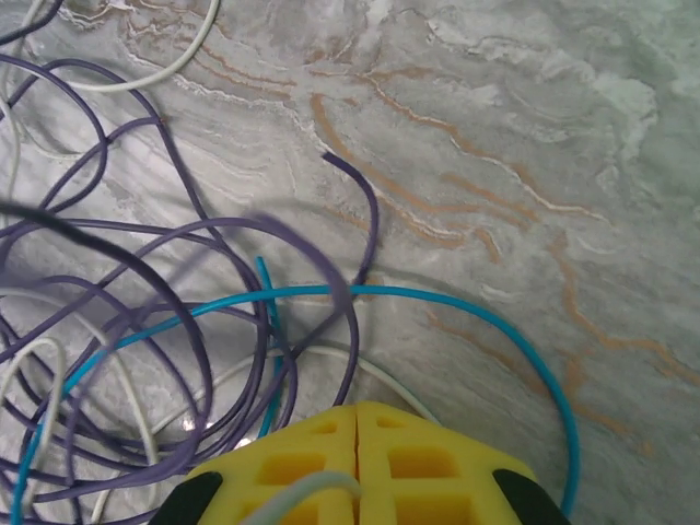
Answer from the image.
point (443, 314) observed depth - 9 centimeters
depth of point (183, 334) - 11 centimeters
point (432, 398) depth estimate - 9 centimeters
sensor-to-point (503, 90) distance - 9 centimeters
point (418, 307) distance from viewpoint - 9 centimeters
distance camera to point (365, 385) - 10 centimeters
point (678, 458) camera distance - 8 centimeters
